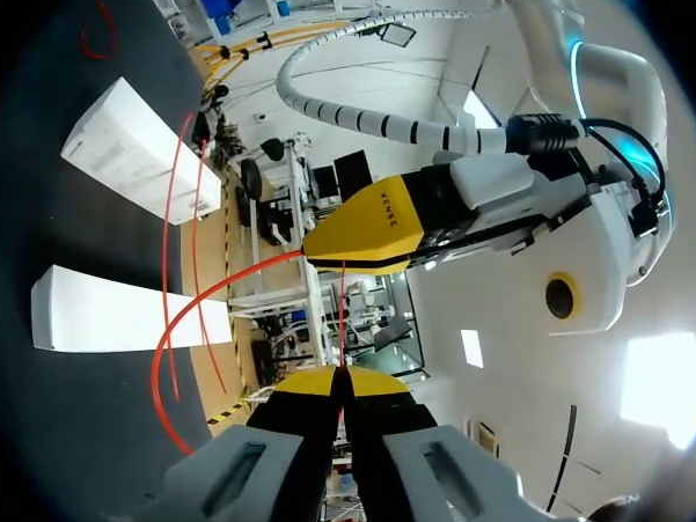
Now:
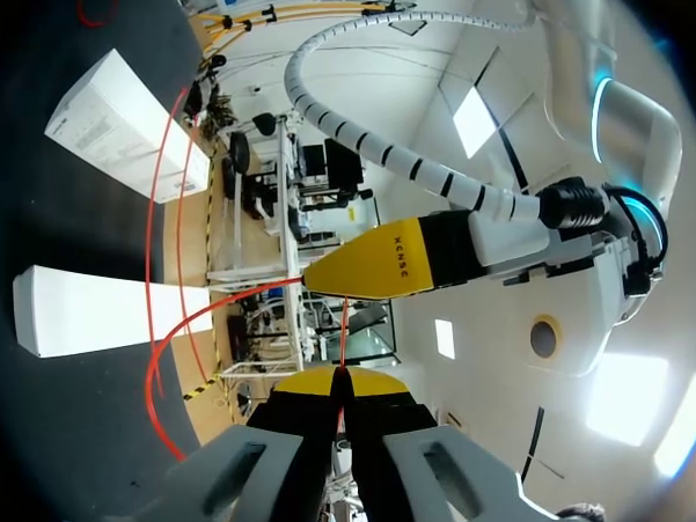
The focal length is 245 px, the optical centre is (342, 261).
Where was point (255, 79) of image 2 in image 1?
[259, 106]
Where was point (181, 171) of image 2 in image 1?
[193, 191]
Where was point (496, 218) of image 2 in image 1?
[466, 151]
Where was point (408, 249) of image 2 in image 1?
[394, 201]
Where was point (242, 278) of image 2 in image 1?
[264, 303]
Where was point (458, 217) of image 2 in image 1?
[440, 170]
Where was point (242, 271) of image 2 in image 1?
[263, 296]
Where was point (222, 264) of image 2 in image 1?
[243, 290]
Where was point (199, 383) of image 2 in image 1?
[225, 407]
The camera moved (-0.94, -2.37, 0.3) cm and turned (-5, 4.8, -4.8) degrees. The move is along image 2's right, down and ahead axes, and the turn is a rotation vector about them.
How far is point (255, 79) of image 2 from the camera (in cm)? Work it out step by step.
Same point in image 1: (259, 106)
Lens distortion: too large to triangulate
Depth by eye ~ 198.2 cm
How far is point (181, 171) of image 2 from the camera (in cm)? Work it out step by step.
Same point in image 1: (193, 191)
Lens distortion: too large to triangulate
Depth by eye ~ 27.4 cm
